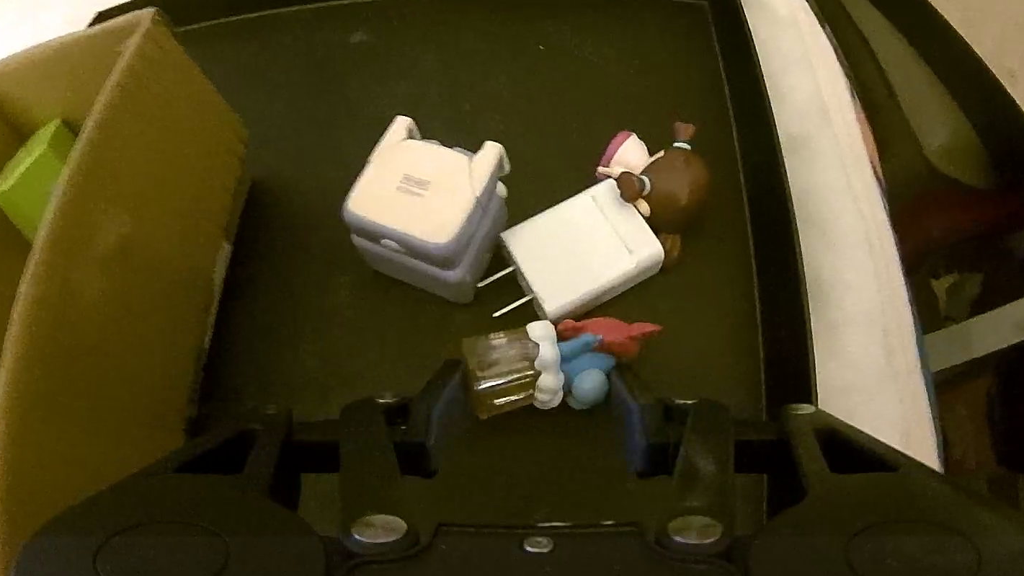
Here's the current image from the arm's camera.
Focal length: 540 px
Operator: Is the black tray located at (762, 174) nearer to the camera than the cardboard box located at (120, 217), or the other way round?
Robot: cardboard box
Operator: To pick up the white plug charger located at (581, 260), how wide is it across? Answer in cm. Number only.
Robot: 4.5
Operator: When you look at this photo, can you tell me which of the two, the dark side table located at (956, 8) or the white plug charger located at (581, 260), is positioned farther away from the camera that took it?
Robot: dark side table
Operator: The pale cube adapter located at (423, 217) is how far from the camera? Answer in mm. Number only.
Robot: 152
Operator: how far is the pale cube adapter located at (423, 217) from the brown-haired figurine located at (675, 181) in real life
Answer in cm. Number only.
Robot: 8.2
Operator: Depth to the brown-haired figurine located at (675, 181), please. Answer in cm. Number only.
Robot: 17.3
